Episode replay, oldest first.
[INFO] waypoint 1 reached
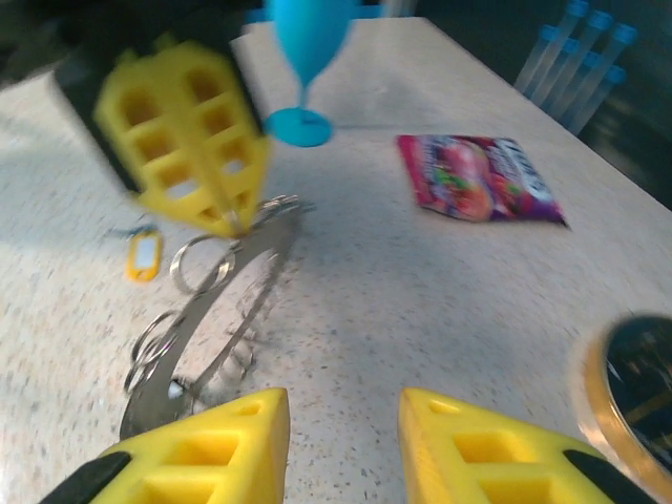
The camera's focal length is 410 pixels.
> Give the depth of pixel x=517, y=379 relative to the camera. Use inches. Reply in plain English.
Pixel x=517, y=379 has a depth from the camera of 12.0 in.
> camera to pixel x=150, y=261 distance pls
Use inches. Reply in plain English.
Pixel x=150, y=261 sits 12.6 in from the camera.
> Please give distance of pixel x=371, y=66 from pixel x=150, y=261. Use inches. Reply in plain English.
Measured in 3D, the distance from pixel x=371, y=66 to pixel x=150, y=261 is 17.2 in.
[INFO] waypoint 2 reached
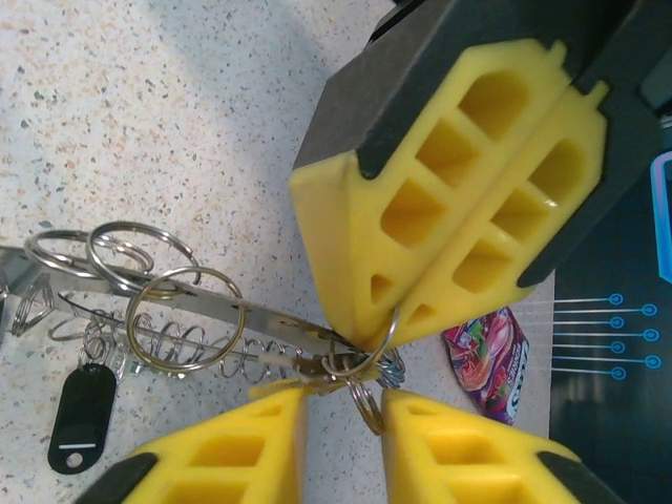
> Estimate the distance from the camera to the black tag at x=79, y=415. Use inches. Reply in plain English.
The black tag at x=79, y=415 sits 7.3 in from the camera.
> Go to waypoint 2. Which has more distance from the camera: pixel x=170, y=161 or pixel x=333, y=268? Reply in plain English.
Comparing how far pixel x=333, y=268 and pixel x=170, y=161 are from the camera, the farther is pixel x=170, y=161.
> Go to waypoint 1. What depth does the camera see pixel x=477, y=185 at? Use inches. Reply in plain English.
Pixel x=477, y=185 sits 16.0 in from the camera.
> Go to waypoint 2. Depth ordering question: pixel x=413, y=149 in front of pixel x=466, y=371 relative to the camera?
Yes.
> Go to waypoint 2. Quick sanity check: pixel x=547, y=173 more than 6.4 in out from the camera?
No.
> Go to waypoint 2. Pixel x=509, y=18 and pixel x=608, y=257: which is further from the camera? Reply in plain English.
From the camera's viewpoint, the farther of pixel x=509, y=18 and pixel x=608, y=257 is pixel x=608, y=257.
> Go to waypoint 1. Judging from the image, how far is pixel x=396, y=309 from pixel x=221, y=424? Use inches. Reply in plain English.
Between pixel x=396, y=309 and pixel x=221, y=424, the distance is 10.5 in.
